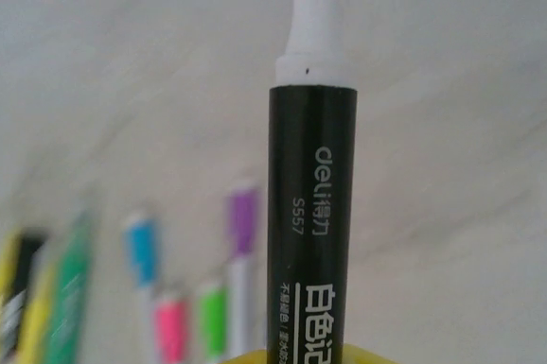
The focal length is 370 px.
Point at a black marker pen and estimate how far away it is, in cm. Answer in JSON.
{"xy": [313, 98], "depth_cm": 5.7}
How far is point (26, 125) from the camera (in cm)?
24.2
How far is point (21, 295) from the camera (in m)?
0.233
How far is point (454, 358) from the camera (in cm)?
17.4
